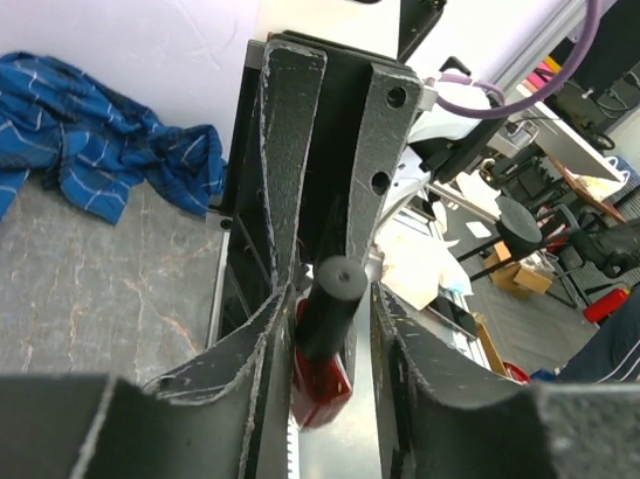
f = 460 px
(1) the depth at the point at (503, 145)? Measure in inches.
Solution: 38.4
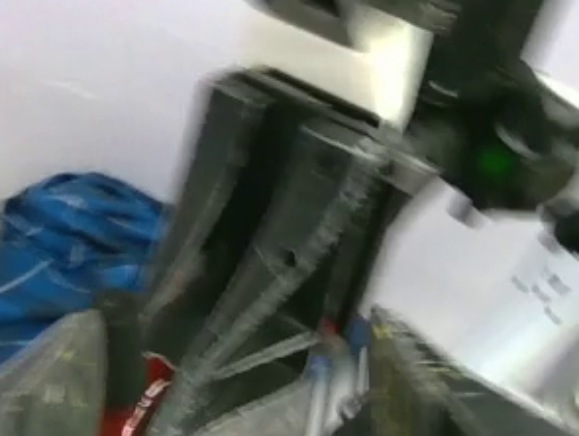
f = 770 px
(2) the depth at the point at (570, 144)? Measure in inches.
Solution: 14.2
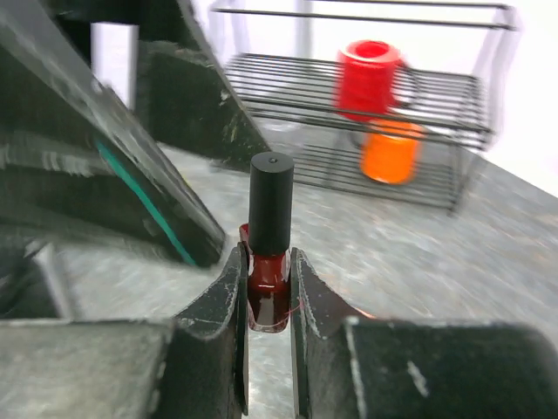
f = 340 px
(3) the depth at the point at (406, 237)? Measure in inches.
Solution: 20.7
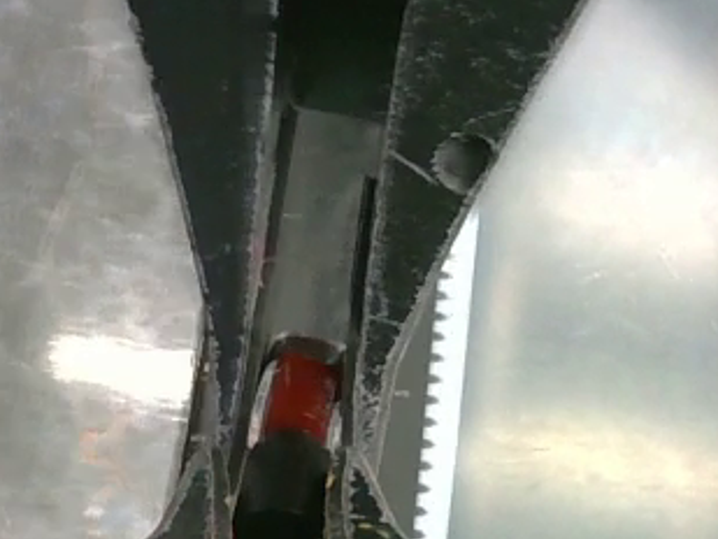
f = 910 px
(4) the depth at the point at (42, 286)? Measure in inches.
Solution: 15.0
